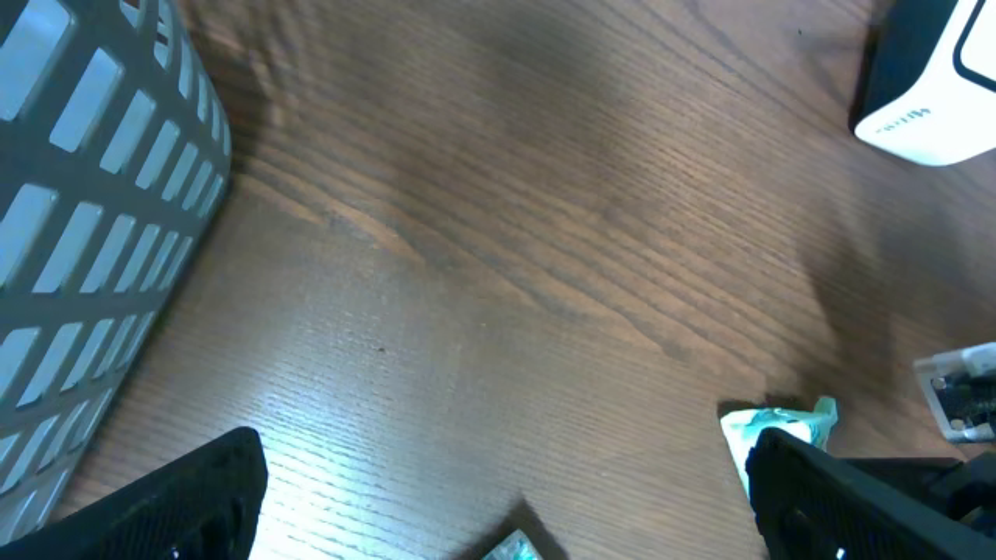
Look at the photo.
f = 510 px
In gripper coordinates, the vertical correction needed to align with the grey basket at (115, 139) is 4.7 centimeters up.
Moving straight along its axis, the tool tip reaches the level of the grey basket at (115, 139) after 6.6 centimeters.
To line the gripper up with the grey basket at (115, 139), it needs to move 10.2 centimeters left.
